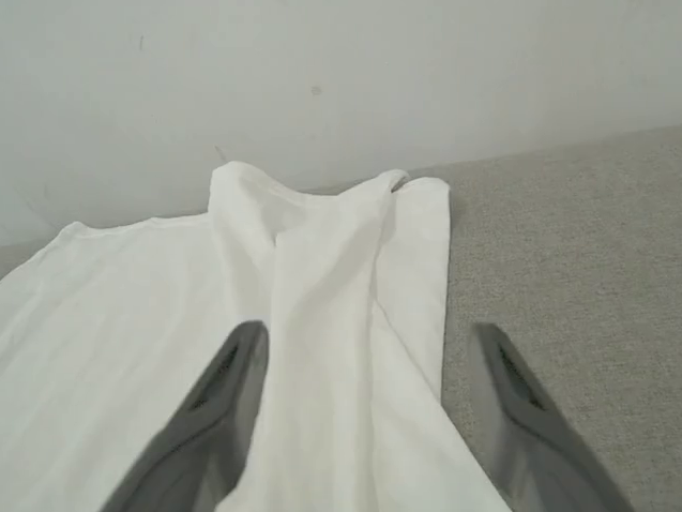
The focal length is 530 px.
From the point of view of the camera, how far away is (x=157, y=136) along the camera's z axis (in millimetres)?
590

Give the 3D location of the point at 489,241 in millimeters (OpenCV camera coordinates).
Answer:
(94, -9, 332)

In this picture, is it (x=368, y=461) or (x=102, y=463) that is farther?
(x=102, y=463)

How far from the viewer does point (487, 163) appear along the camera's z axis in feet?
1.40

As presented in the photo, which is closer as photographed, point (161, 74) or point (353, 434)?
point (353, 434)

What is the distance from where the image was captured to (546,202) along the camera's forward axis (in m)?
0.36

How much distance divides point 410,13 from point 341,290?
304 mm

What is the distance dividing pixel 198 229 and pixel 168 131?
0.621 feet

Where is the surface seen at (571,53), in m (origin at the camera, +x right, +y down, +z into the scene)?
(0.217, -0.192, 0.491)

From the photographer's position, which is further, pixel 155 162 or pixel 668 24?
pixel 155 162

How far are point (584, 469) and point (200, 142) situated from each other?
570 millimetres

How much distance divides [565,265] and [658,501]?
0.14 metres

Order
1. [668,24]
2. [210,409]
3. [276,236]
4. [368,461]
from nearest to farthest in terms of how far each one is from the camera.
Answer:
[210,409] < [368,461] < [276,236] < [668,24]

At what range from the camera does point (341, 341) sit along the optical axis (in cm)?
27.6

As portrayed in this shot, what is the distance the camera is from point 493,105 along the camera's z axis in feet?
1.74

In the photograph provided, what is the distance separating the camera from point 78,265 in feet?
1.45

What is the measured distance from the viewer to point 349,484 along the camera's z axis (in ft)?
0.71

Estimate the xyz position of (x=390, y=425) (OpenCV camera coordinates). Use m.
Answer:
(0.022, 0.077, 0.235)

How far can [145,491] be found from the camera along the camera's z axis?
72 millimetres

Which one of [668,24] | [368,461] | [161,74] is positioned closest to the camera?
[368,461]

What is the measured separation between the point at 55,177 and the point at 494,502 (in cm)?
61.7

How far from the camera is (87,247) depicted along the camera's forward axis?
47.0cm

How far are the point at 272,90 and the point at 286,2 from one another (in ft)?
0.28
